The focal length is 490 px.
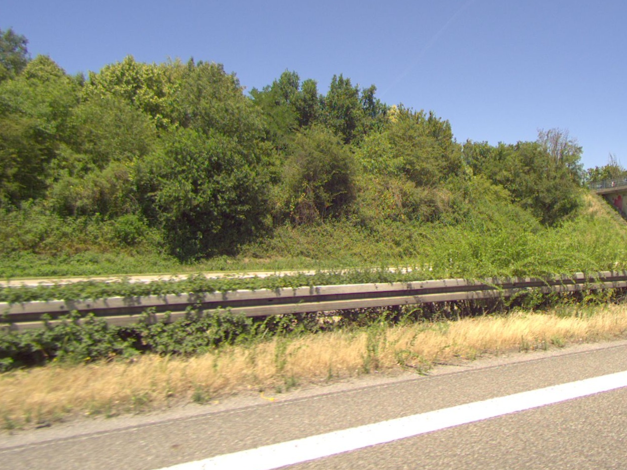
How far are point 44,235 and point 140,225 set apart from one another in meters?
4.11

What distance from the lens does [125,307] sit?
5354mm

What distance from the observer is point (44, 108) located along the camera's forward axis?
26.6m

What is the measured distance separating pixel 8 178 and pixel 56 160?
250 cm

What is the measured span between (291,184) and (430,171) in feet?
42.2

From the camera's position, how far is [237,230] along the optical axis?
93.5 ft

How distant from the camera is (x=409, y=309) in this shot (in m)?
6.75

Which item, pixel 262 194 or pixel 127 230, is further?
pixel 262 194

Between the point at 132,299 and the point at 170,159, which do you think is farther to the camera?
the point at 170,159

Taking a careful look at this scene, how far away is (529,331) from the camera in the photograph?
628cm

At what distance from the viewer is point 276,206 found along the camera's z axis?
97.1 feet

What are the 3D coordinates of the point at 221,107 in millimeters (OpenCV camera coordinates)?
(-5061, -6859, 28043)

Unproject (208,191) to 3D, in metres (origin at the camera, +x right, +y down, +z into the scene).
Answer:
(-5.24, -2.12, 25.66)

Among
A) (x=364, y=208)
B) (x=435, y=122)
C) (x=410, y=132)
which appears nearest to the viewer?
(x=364, y=208)

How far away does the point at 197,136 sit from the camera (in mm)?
26694

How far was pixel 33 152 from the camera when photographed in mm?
26074

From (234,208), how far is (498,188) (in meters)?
31.0

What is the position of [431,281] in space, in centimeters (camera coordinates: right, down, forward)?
(168, 63, 683)

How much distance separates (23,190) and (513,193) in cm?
4615

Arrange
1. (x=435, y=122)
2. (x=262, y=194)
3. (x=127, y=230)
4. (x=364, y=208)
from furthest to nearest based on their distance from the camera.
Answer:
(x=435, y=122), (x=364, y=208), (x=262, y=194), (x=127, y=230)

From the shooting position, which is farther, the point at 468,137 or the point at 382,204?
the point at 468,137

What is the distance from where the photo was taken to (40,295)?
16.4 feet

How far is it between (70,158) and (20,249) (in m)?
5.90
